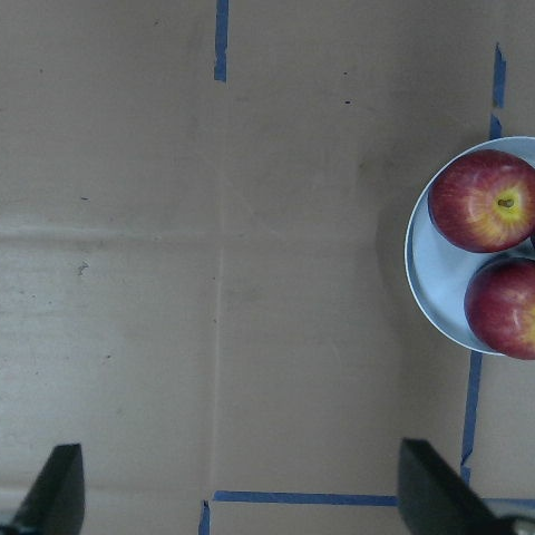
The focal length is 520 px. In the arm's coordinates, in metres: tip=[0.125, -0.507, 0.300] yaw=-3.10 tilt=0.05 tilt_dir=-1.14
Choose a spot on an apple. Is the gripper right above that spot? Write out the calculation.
Apple: at (488, 197)
Going straight down, the gripper lands at: (221, 317)
Gap right in the picture ≈ 0.196 m
Gap up in the picture ≈ 0.096 m
Picture right, in the arm's axes = (cos(yaw), sin(yaw)) = (cos(-3.10), sin(-3.10)) = (-0.999, -0.042)
Picture up, in the arm's axes = (-sin(yaw), cos(yaw)) = (0.042, -0.999)
Move = gap right * picture right + gap up * picture up = 0.196 * (-0.999, -0.042) + 0.096 * (0.042, -0.999) = (-0.192, -0.104) m
New position = tip + move = (0.125, -0.507) + (-0.192, -0.104) = (-0.067, -0.611) m
Distance to move = sqrt((-0.192)^2 + (-0.104)^2) = 0.218 m
Lined up (within 0.02 m)? 0.218 >= 0.02, so no
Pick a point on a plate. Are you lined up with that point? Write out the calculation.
Plate: at (440, 270)
Going straight down, the gripper lands at: (221, 317)
Gap right in the picture ≈ 0.191 m
Gap up in the picture ≈ 0.039 m
Picture right, in the arm's axes = (cos(yaw), sin(yaw)) = (cos(-3.10), sin(-3.10)) = (-0.999, -0.042)
Picture up, in the arm's axes = (-sin(yaw), cos(yaw)) = (0.042, -0.999)
Move = gap right * picture right + gap up * picture up = 0.191 * (-0.999, -0.042) + 0.039 * (0.042, -0.999) = (-0.189, -0.047) m
New position = tip + move = (0.125, -0.507) + (-0.189, -0.047) = (-0.064, -0.554) m
Distance to move = sqrt((-0.189)^2 + (-0.047)^2) = 0.195 m
Lined up (within 0.02 m)? 0.195 >= 0.02, so no
